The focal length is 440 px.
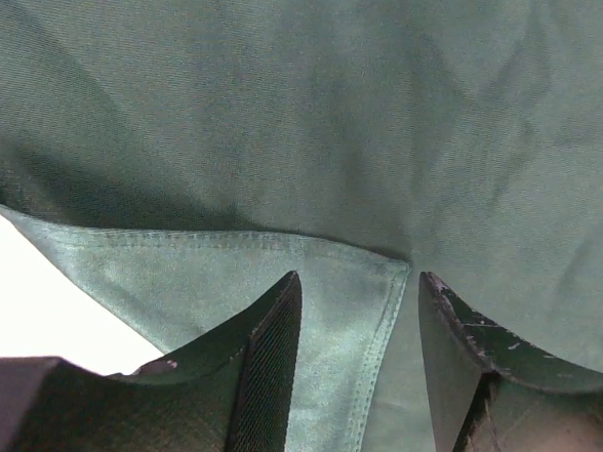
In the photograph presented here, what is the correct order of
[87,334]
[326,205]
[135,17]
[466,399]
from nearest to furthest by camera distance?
[466,399], [135,17], [326,205], [87,334]

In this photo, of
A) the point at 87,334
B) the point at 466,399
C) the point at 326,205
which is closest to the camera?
the point at 466,399

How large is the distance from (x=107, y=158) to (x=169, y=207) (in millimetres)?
24

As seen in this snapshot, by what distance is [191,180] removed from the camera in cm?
15.0

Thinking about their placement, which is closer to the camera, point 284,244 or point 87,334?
point 284,244

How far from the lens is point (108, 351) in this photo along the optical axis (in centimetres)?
18.6

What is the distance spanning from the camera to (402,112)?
134 mm

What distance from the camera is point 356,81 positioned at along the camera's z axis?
0.131m

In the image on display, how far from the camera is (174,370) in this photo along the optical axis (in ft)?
0.244

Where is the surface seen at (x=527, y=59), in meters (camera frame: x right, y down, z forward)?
(0.067, -0.049, 0.123)

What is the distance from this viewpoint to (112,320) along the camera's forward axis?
0.179 metres

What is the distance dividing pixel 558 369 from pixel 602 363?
14.0 centimetres

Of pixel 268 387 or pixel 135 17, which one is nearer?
pixel 268 387

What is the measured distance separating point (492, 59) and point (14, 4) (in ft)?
0.442

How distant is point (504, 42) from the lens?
12.2 centimetres

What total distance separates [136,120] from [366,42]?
0.074 meters

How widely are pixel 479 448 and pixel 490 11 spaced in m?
0.112

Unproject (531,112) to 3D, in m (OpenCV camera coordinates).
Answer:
(0.072, -0.036, 0.130)

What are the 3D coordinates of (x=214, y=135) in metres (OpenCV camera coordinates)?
(-0.026, -0.028, 0.143)

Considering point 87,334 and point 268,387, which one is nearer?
point 268,387

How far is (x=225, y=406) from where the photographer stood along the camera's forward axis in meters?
0.065

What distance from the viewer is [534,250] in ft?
0.494

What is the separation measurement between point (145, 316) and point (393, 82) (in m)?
0.117
